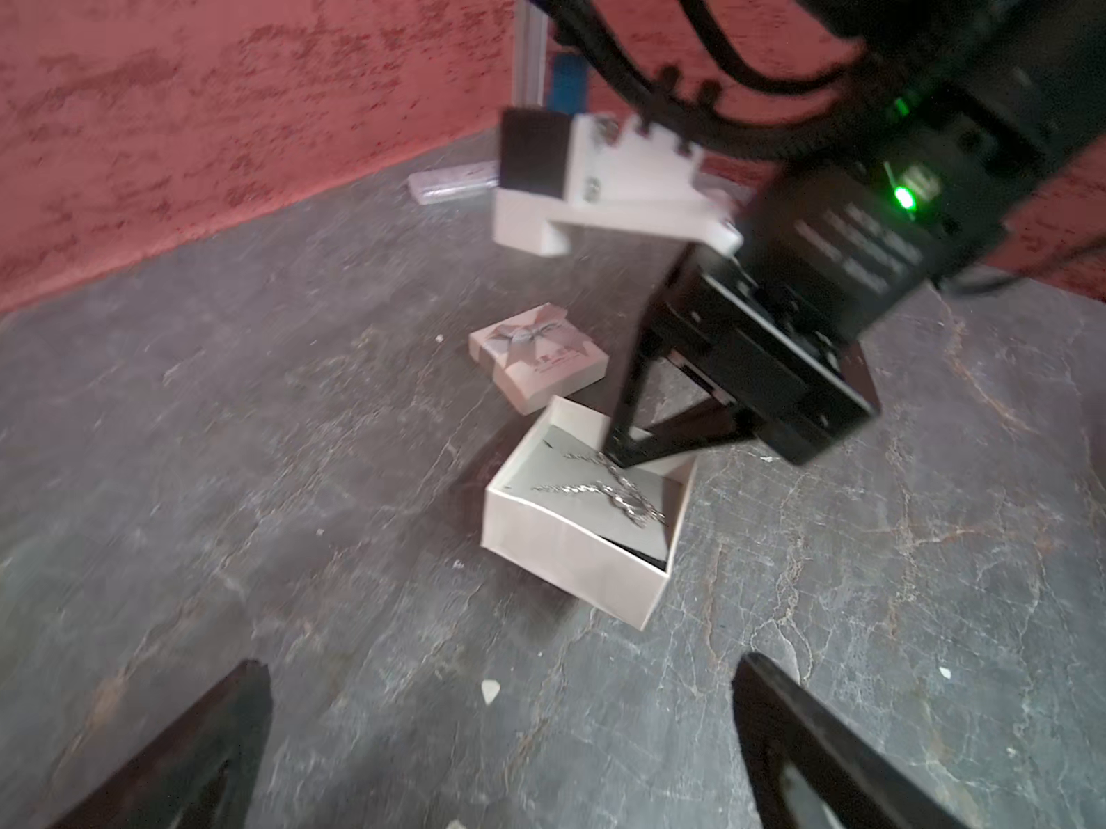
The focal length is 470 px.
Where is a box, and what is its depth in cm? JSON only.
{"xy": [569, 537], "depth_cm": 17.9}
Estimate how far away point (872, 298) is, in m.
0.13
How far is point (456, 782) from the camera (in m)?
0.19
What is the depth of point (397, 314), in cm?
39.4
